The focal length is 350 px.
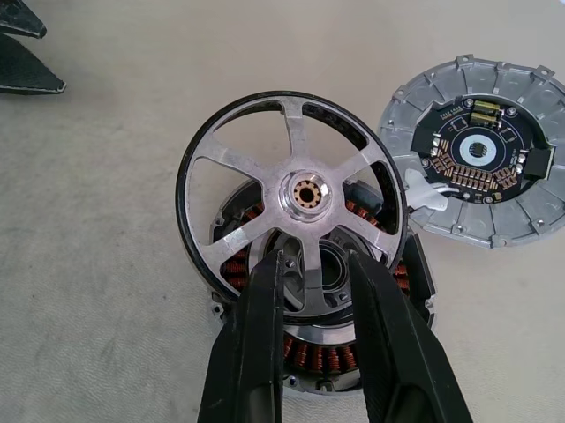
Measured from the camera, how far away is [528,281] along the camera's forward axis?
186 millimetres

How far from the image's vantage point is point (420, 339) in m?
0.065

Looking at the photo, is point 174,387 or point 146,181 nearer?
point 174,387

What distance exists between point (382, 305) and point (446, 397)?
0.069 feet

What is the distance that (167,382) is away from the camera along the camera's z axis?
0.120m

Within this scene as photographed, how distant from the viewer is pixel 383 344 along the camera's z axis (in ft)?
0.217

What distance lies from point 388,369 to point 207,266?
0.059 metres

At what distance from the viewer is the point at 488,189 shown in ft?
0.494

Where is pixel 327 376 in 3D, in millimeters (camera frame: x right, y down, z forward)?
(17, 57, 115)

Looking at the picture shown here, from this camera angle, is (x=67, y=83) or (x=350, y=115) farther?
(x=67, y=83)

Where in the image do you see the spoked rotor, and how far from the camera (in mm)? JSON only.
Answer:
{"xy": [300, 189], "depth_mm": 111}

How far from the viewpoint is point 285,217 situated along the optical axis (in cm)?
10.8

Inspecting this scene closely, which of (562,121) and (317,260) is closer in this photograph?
(317,260)

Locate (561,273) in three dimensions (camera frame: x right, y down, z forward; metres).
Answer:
(0.161, 0.038, 0.195)

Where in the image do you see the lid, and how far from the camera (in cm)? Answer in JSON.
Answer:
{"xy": [481, 150], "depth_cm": 15.6}

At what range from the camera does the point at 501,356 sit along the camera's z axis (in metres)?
0.157

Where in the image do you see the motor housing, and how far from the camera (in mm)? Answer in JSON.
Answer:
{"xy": [327, 357], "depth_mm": 117}

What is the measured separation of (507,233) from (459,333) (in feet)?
0.171

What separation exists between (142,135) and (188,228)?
0.329 ft

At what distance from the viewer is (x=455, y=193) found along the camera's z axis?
152 mm
